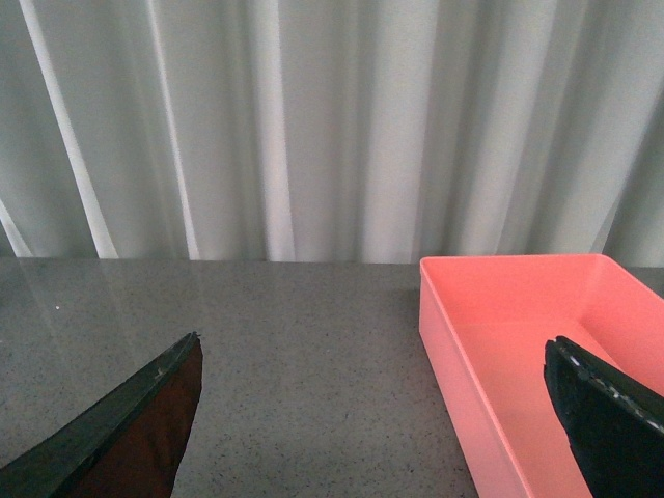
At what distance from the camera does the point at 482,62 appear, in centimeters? 56.4 cm.
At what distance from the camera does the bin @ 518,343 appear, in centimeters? 52.3 cm.
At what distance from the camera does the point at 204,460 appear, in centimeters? 38.3 cm.
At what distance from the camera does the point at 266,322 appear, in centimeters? 56.4 cm.
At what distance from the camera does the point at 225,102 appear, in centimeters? 60.3 cm.
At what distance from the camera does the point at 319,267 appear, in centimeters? 69.4 cm.
